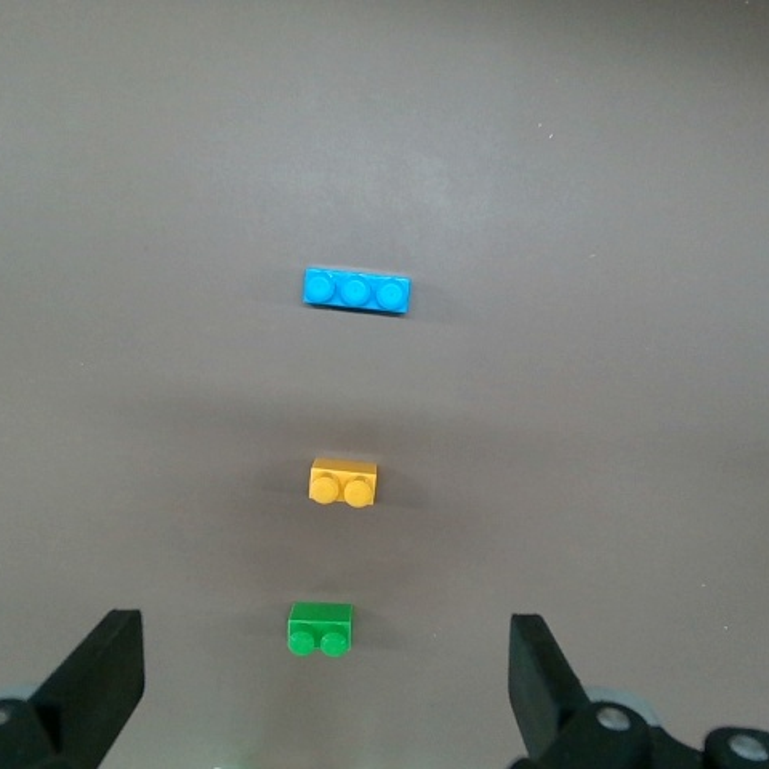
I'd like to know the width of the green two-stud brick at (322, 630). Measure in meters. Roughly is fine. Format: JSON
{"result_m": 0.06}
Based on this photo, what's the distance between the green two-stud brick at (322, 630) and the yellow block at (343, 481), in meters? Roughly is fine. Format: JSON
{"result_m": 0.16}
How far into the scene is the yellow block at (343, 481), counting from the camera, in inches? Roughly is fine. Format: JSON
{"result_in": 23}
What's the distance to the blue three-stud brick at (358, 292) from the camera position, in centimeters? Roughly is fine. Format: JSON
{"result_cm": 55}
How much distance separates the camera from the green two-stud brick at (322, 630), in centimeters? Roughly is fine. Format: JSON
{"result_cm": 62}
